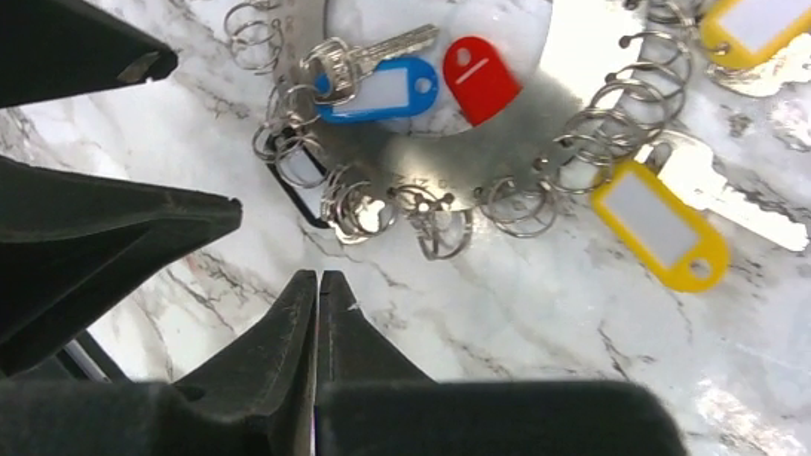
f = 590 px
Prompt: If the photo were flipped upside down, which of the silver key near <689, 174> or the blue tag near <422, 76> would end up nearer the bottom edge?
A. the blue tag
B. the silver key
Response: A

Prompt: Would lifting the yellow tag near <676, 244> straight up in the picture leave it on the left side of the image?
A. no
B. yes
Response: A

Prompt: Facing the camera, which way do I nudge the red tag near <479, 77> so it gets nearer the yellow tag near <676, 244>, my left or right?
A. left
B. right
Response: A

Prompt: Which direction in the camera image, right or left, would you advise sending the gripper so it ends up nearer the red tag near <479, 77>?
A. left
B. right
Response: B

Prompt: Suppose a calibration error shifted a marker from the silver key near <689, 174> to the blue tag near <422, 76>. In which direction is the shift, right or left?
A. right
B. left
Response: B

